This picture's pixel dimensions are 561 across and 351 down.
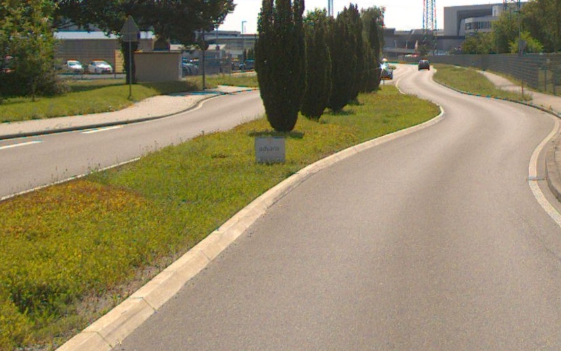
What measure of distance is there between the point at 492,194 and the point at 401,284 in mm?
6215

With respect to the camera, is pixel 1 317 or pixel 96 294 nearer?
pixel 1 317

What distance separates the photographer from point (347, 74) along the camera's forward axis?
38.4 metres

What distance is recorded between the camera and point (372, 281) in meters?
8.10

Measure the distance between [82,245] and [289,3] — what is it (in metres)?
16.4

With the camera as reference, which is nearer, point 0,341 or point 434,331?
point 0,341

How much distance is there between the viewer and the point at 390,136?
25.7 meters

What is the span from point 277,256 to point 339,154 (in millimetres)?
10833

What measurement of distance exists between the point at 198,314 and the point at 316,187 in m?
7.79

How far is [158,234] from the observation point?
386 inches

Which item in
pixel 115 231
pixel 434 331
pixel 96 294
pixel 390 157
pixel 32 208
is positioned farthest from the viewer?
pixel 390 157

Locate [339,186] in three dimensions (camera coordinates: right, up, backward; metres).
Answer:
(0.81, -0.15, -15.00)

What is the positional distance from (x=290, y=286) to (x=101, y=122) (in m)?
24.7

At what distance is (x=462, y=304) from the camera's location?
24.1 feet

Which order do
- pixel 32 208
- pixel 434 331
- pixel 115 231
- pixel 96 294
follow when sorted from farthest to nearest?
pixel 32 208, pixel 115 231, pixel 96 294, pixel 434 331

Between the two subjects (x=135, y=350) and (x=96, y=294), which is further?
(x=96, y=294)

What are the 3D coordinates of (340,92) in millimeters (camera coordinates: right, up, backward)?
(2109, 2780, -38507)

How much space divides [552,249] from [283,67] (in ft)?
51.5

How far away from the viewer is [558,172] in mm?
15646

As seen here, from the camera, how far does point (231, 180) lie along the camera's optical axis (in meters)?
14.8

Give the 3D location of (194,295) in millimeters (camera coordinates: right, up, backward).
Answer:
(-584, -792, -7843)

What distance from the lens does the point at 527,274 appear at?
27.1 feet

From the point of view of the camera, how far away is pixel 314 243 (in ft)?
33.3
